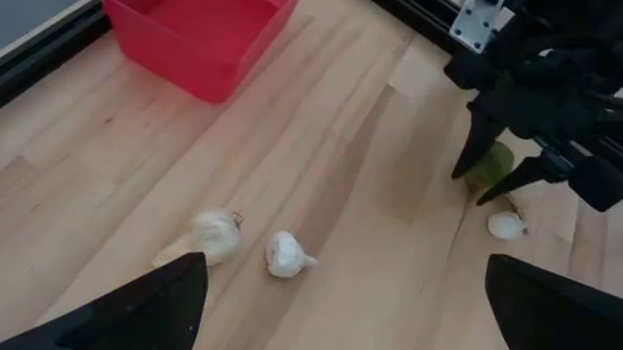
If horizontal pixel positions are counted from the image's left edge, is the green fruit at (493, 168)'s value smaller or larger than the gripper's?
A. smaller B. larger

B. larger

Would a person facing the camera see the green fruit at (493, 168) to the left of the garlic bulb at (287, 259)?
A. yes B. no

A. yes

